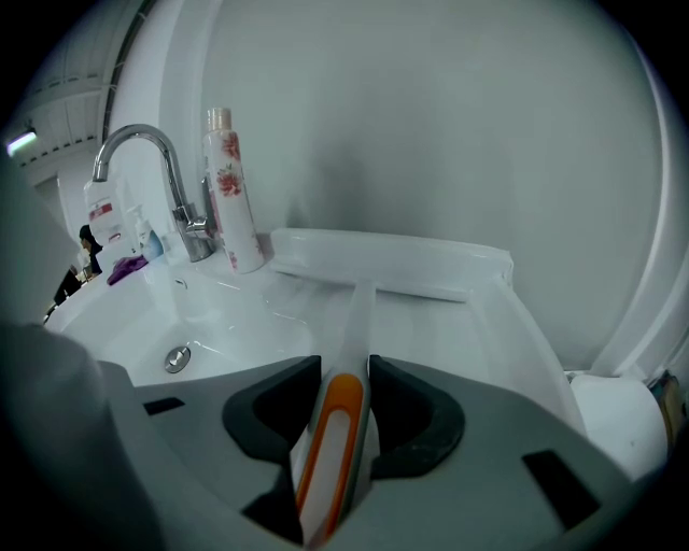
The range from the camera to the spot at pixel <472, 212> is 25.8 cm.
The distance between the camera and the spot at pixel <362, 128> comes out to 23.8 cm.
From the viewpoint of this photo, the spot at pixel <445, 143> is 21.1 cm away.
The distance separating the spot at pixel <402, 131> and the spot at pixel <445, 143> is roughly 7.8 cm.
The distance between the camera and the spot at pixel <479, 171> comes out to 21.3 cm.
Seen from the camera, the spot at pixel <301, 144> lies at a depth of 28.1 cm.
The 3D distance between the spot at pixel <362, 128> and the spot at pixel <479, 171> comes to 22.7 cm.
Looking through the camera, the spot at pixel <402, 131> is about 22.3 cm away.
